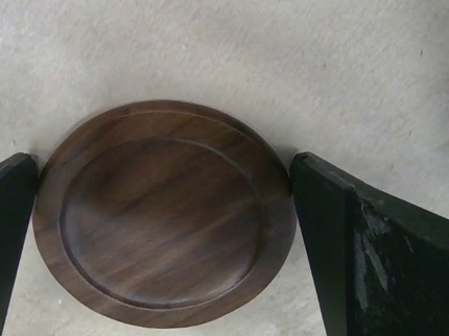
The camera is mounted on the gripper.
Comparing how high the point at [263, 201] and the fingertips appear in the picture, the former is lower.
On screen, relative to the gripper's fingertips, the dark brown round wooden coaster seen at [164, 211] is lower.
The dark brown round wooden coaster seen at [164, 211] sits 0.7 inches from the gripper's fingertips.
